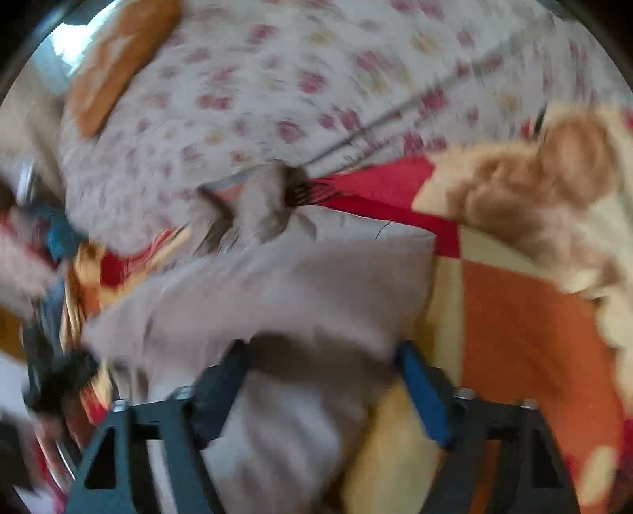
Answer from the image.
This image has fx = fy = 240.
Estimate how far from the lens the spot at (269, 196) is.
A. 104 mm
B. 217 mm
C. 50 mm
B. 217 mm
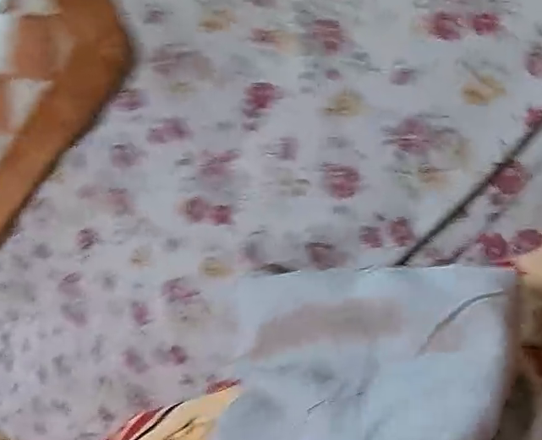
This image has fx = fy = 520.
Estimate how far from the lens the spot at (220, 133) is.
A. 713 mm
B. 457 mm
B. 457 mm
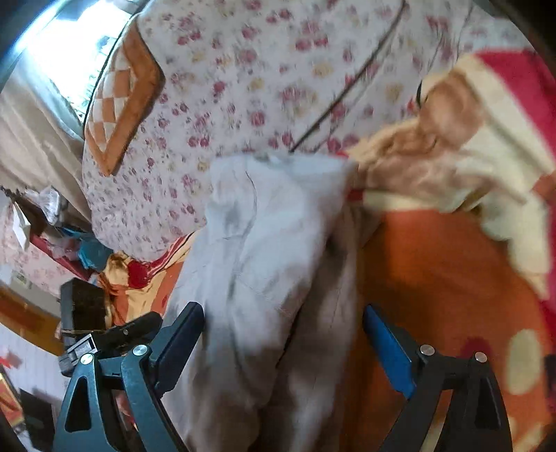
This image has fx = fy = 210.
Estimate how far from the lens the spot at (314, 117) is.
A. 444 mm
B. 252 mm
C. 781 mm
B. 252 mm
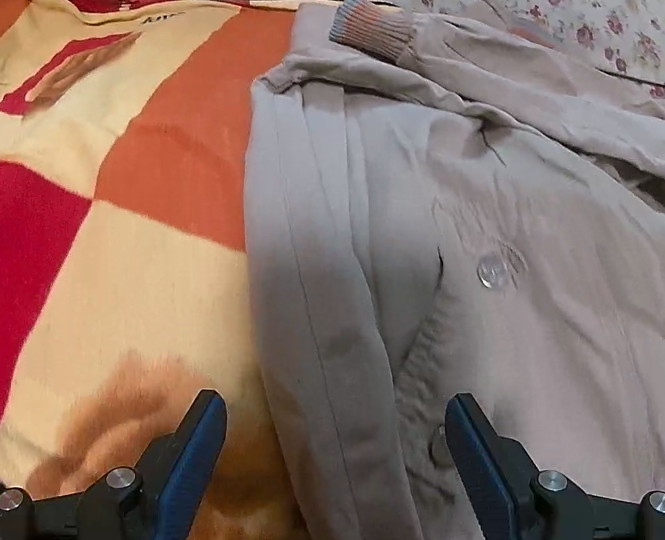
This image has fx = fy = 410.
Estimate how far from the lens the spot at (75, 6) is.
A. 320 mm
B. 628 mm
A. 320 mm
